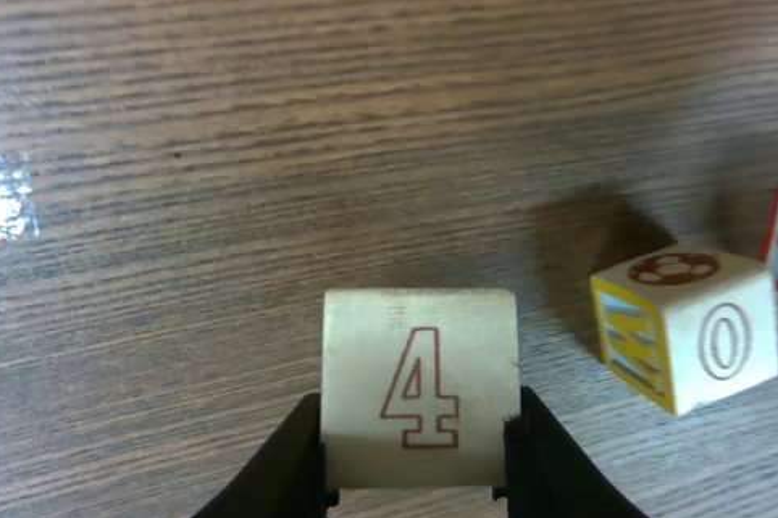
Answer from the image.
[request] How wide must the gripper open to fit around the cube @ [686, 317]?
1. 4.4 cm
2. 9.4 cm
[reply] 1
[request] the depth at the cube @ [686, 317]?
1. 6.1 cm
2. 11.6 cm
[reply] 2
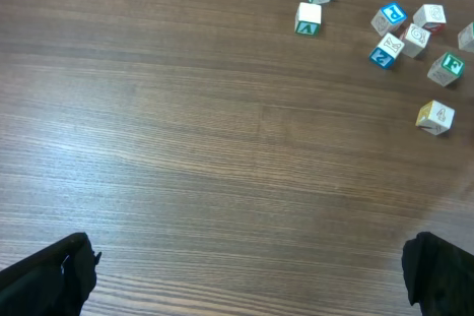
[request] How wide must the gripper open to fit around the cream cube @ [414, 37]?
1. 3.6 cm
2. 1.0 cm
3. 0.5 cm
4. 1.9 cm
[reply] 1
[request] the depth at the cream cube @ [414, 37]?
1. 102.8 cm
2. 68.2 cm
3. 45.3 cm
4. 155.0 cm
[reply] 3
